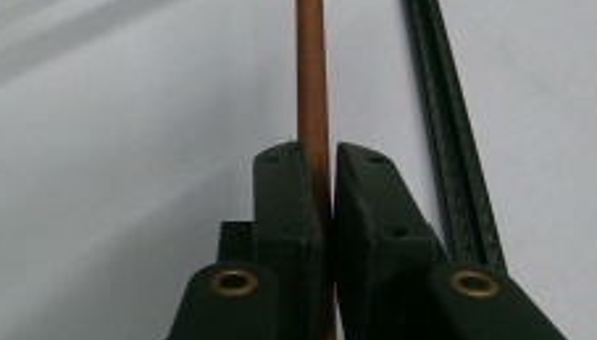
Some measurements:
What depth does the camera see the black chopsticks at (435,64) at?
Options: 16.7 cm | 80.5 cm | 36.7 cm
16.7 cm
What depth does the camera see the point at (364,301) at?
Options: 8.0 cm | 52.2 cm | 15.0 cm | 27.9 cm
8.0 cm
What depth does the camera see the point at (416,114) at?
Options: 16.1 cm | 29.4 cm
16.1 cm
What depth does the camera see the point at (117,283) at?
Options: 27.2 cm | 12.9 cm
12.9 cm
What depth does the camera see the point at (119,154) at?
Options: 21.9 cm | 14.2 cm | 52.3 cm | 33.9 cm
14.2 cm
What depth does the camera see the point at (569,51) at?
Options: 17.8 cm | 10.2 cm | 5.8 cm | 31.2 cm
17.8 cm
